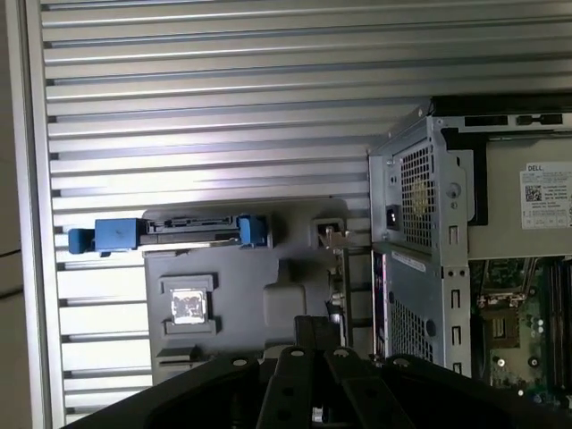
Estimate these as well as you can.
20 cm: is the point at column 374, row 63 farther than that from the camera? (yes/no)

yes

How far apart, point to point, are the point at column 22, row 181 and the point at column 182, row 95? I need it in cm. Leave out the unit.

19.6

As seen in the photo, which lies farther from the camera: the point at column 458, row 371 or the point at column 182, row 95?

point at column 182, row 95

